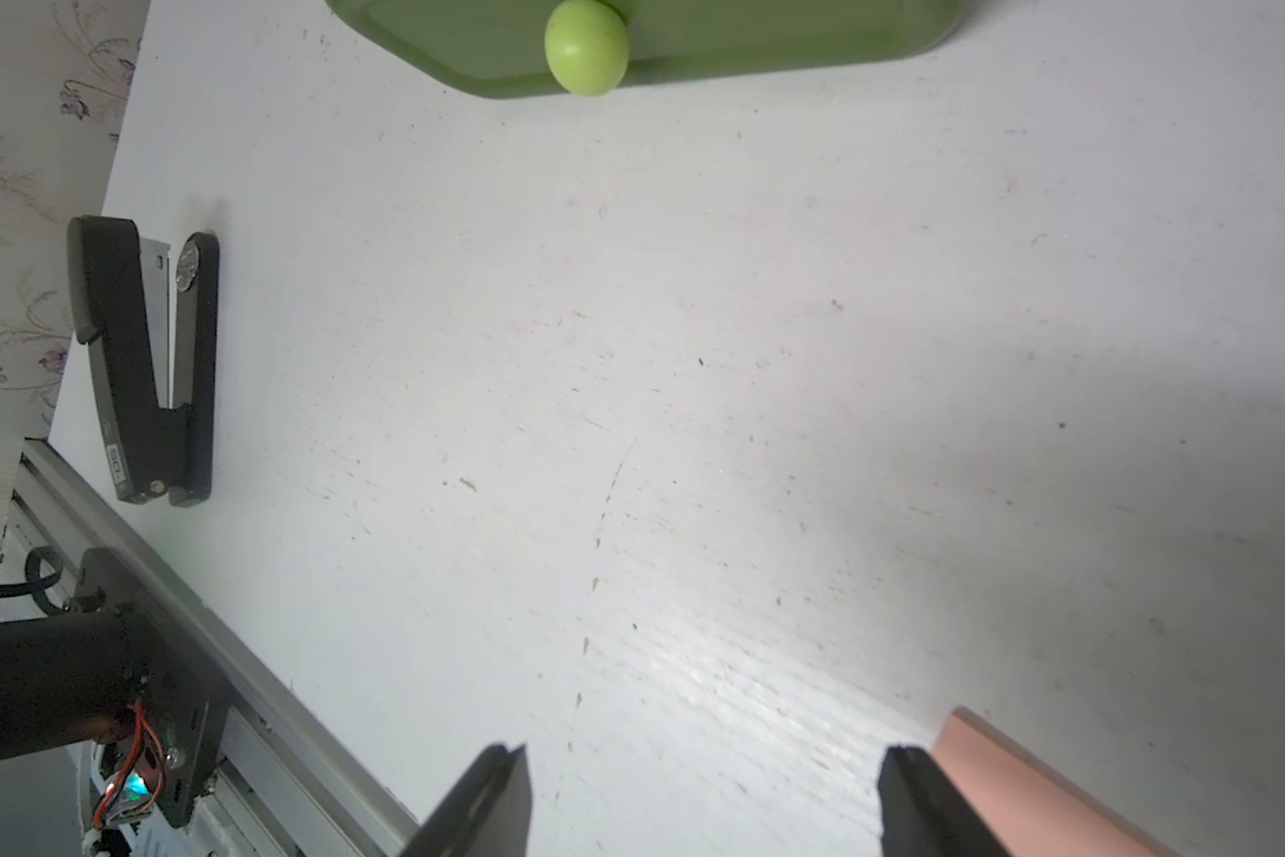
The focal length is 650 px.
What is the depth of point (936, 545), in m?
0.155
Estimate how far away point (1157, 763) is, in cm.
12.9
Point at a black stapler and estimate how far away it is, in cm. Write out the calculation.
Pixel: (154, 389)
Opposite edges: (137, 503), (143, 251)
Size in pixels = √((143 - 137)² + (503 - 251)²) = 252 px
True size ≈ 13.6 cm
Depth = focal length · true size / size in pixels = 650 · 13.6 / 252 = 35.1 cm
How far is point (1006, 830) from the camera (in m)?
0.140
